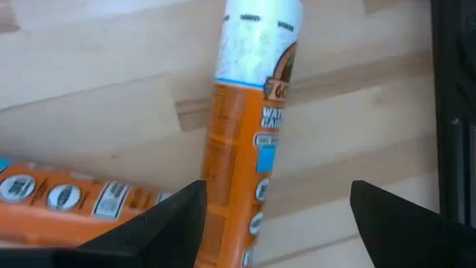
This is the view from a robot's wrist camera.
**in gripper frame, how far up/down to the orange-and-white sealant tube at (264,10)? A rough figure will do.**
You'd move 7 centimetres up.

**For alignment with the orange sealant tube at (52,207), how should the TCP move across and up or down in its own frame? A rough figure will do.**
Go 12 centimetres left and 3 centimetres down.

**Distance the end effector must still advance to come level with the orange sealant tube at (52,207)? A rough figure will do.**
3 centimetres more.

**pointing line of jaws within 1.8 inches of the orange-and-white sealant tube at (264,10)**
No.

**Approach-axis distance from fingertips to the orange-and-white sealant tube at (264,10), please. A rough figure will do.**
Still 7 centimetres.

